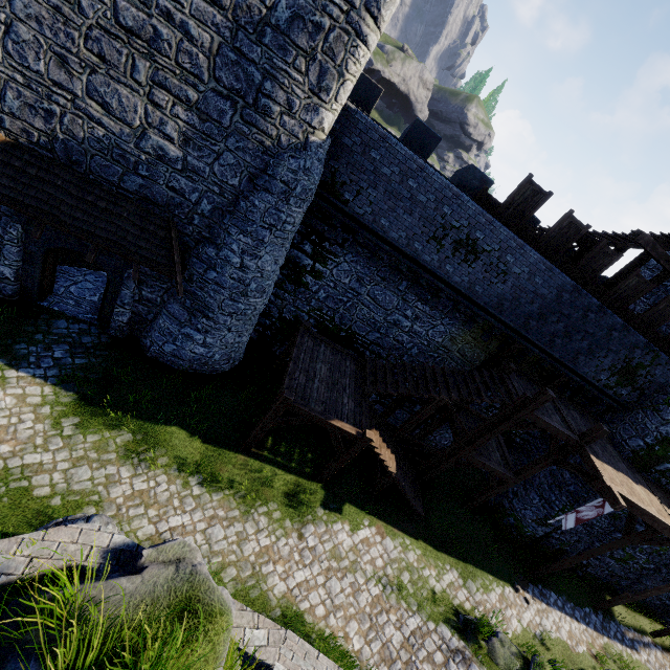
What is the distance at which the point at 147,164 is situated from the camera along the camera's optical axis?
29.9 ft

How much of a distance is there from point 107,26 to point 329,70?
493cm

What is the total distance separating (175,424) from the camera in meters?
10.8

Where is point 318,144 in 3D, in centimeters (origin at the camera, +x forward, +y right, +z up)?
(925, -45, 525)

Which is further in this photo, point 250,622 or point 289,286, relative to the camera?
point 289,286

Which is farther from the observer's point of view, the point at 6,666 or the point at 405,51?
the point at 405,51

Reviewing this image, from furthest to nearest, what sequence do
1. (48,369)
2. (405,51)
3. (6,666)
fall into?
(405,51)
(48,369)
(6,666)

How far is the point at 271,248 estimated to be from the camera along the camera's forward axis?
10.5 metres

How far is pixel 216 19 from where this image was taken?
24.3 ft

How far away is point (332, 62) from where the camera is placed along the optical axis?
8016 millimetres

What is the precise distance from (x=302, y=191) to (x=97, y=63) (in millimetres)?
5354

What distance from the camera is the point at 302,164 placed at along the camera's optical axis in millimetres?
9305

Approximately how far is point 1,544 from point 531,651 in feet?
52.3

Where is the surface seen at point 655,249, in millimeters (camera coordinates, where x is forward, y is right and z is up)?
(12594, 12062, 3207)

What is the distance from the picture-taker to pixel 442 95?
262 ft

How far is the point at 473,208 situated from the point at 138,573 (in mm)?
12305

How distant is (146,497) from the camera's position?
9266mm

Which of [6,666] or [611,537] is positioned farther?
[611,537]

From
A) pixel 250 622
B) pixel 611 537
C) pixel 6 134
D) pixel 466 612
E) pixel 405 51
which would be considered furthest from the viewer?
pixel 405 51

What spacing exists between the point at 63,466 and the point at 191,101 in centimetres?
992

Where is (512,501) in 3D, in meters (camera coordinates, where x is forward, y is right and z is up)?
(16.12, 8.54, -8.04)

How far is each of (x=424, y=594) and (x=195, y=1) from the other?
58.0ft

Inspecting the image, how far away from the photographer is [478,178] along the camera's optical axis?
14.5 meters
